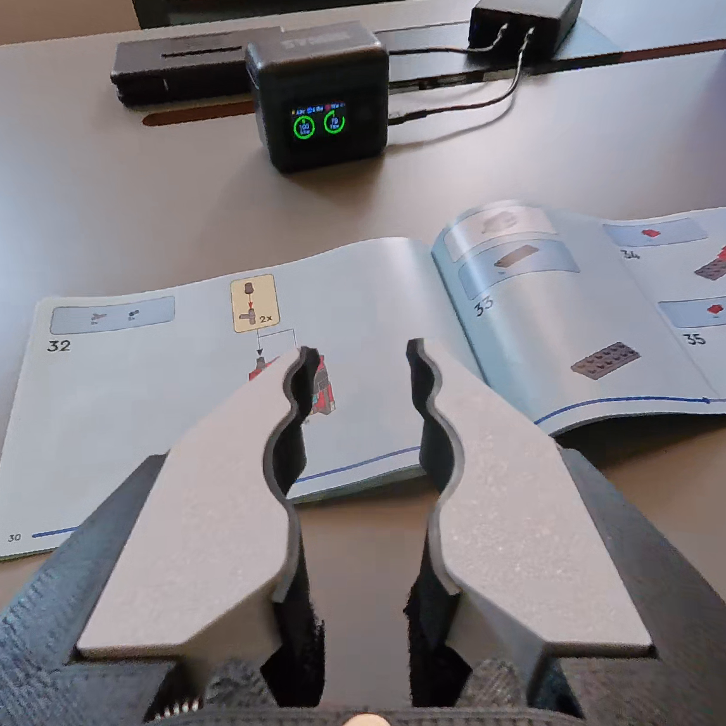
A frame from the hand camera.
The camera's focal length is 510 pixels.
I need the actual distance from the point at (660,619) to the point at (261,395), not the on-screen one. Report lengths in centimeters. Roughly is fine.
8
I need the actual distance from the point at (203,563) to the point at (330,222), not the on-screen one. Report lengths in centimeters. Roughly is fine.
24
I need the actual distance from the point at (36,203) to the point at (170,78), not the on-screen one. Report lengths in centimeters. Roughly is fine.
14
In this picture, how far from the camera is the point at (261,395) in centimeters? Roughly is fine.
11
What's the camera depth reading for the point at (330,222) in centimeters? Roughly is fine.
29
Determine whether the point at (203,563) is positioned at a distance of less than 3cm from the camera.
nope
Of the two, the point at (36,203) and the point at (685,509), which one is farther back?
point at (36,203)
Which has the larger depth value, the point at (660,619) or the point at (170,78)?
point at (170,78)
